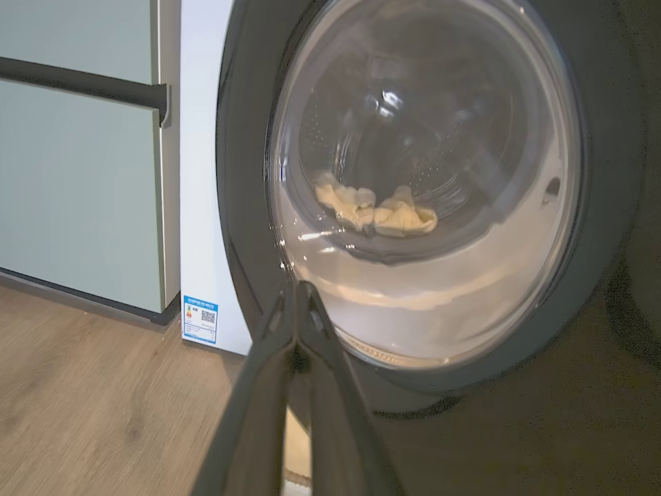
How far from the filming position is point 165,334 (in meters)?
0.702

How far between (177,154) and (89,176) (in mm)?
151

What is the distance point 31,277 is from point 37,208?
242 mm

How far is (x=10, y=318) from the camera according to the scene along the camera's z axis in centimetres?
64.0

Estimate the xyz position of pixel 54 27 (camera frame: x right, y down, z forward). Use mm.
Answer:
(-344, -277, 368)

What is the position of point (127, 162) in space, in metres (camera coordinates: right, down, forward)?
(-0.298, -0.125, 0.461)

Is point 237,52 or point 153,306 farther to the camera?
point 153,306

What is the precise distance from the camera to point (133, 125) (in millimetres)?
430

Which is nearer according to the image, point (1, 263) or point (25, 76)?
point (25, 76)

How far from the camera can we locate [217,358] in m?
0.678

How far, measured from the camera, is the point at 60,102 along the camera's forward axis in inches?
16.52

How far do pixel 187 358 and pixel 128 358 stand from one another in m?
0.116

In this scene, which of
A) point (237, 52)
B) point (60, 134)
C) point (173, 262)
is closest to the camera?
point (237, 52)

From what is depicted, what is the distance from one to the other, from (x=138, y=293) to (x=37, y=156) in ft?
0.925

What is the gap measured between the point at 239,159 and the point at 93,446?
51.2cm

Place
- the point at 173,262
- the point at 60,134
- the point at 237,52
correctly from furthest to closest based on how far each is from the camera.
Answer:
the point at 173,262, the point at 60,134, the point at 237,52

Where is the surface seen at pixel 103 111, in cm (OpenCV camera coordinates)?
(-31.0, -18.7, 42.3)

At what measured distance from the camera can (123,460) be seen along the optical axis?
1.616 ft

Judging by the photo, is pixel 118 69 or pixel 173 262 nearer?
pixel 118 69

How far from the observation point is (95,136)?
1.452 feet

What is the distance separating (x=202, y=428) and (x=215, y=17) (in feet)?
2.005

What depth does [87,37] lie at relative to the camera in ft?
1.224

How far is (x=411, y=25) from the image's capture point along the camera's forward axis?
0.357m
